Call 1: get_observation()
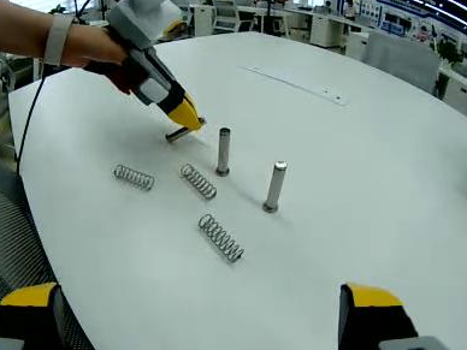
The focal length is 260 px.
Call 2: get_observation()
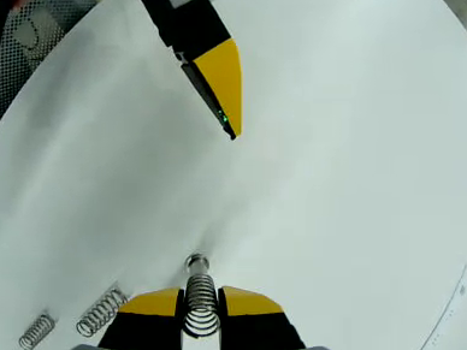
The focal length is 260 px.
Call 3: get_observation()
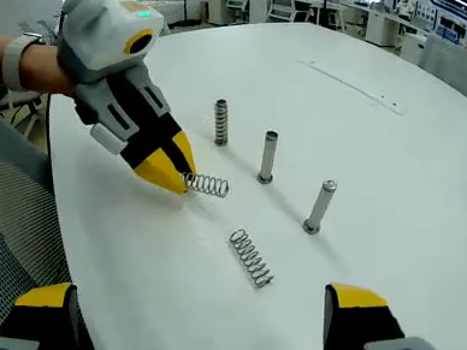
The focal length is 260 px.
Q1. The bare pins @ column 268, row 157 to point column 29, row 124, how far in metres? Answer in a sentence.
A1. They're about 2.140 metres apart.

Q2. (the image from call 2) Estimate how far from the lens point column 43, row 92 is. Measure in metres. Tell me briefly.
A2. Approximately 0.163 metres.

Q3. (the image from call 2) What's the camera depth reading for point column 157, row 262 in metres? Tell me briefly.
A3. About 0.174 metres from the camera.

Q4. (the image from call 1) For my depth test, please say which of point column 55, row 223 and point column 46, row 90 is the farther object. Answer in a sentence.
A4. It would be point column 46, row 90.

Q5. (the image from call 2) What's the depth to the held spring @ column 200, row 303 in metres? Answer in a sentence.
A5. It's 0.101 metres away.

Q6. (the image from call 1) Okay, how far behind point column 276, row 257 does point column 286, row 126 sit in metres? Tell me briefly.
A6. About 0.187 metres further away.

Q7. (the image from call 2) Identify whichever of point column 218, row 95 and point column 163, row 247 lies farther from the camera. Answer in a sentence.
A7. That's point column 163, row 247.

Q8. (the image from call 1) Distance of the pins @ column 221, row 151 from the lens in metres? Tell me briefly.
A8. Approximately 0.287 metres.

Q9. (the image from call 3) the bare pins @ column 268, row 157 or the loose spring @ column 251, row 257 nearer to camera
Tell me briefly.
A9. Should be the loose spring.

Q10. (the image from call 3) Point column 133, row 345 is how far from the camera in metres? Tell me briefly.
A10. Estimated at 0.147 metres.

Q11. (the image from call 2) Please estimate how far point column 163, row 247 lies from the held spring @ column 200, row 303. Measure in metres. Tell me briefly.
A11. Approximately 0.083 metres.

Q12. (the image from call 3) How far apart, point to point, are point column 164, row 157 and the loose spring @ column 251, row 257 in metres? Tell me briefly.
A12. 0.114 metres or so.

